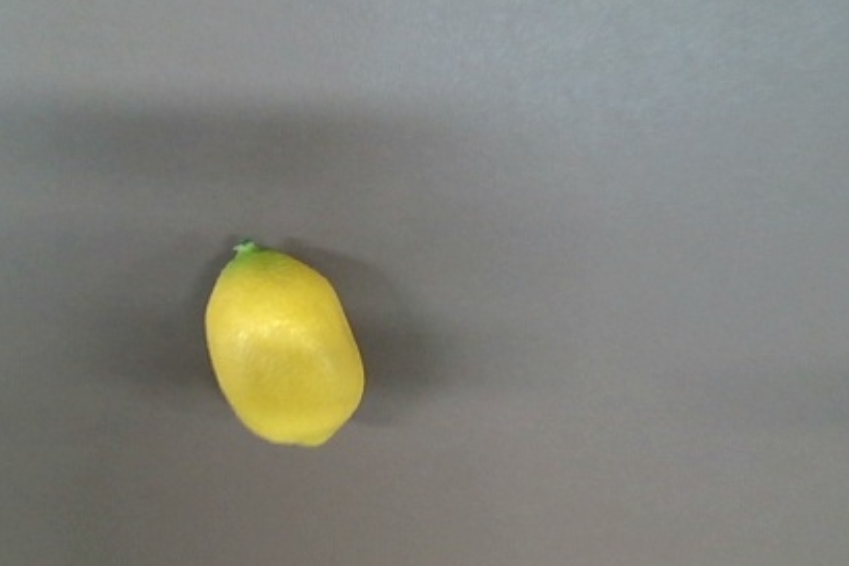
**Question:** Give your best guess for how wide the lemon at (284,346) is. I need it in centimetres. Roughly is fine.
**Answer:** 6 centimetres

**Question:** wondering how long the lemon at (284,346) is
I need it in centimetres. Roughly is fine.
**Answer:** 10 centimetres

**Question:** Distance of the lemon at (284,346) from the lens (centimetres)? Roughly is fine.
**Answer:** 33 centimetres

